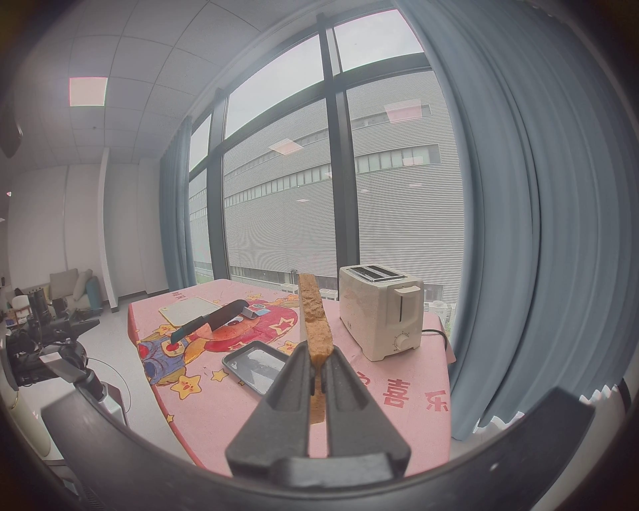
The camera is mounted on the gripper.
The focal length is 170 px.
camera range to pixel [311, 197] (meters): 1.126
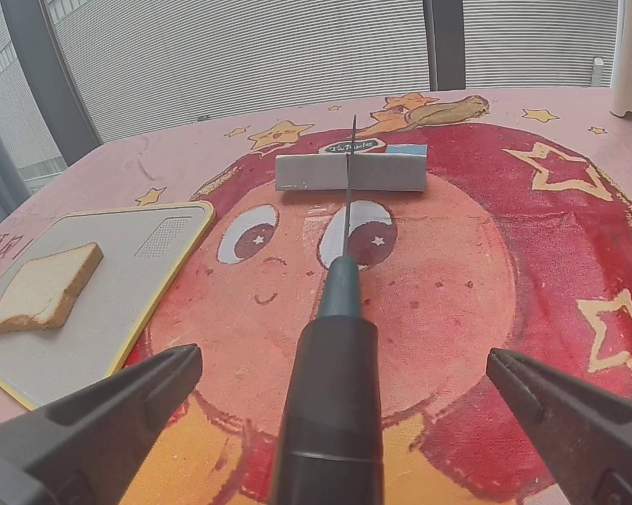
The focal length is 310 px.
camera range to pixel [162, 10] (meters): 0.730
